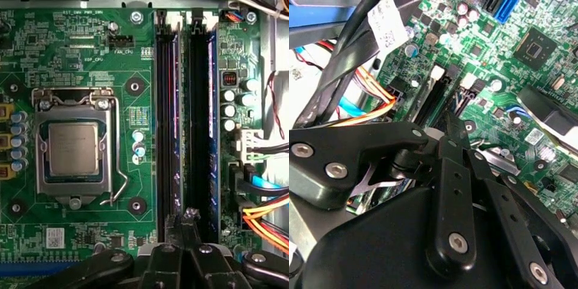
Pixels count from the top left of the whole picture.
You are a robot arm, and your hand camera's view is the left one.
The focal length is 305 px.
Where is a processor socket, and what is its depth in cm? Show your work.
Location: (74, 151)
Edge pixels: (73, 122), (73, 176)
Span in pixels = 176 − 122 = 54 px
True span ≈ 3.2 cm
Depth = focal length × true span / span in pixels = 305 × 3.2 / 54 = 18.1 cm
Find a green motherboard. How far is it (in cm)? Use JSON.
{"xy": [71, 28], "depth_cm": 19.0}
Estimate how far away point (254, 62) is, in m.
0.194
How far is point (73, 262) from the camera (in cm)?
19.0
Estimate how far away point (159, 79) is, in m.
0.190
